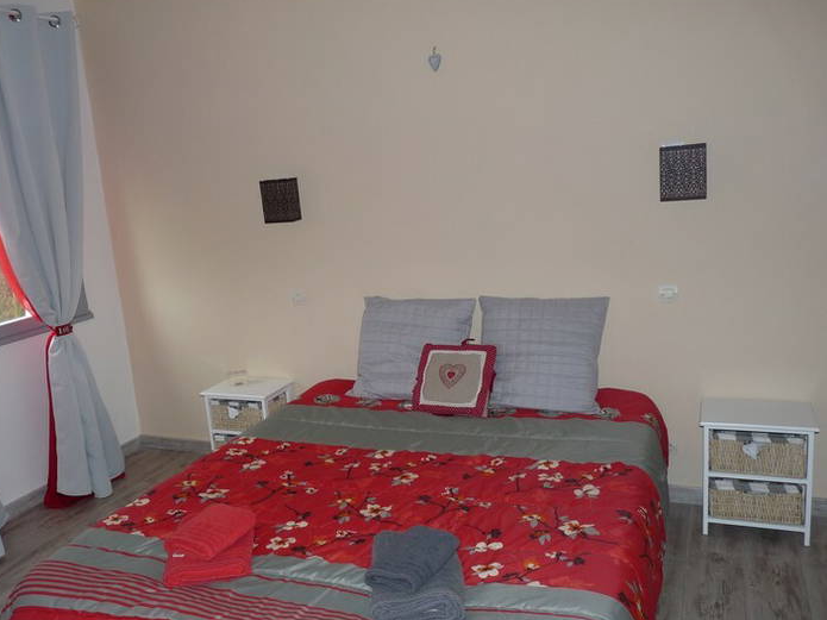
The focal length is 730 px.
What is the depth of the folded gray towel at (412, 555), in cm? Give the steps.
Endpoints: (371, 557), (458, 557)
Actual span ≈ 20.5 cm
Apparent span = 458 − 371 = 87 px
Distance = focal length × actual span / apparent span = 730 × 20.5 / 87 = 172.0 cm
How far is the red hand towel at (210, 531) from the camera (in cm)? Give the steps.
Endpoints: (168, 554), (251, 510)
Actual span ≈ 25.6 cm
Apparent span = √((251 − 168)² + (554 − 510)²) = 94 px
Distance = focal length × actual span / apparent span = 730 × 25.6 / 94 = 198.8 cm
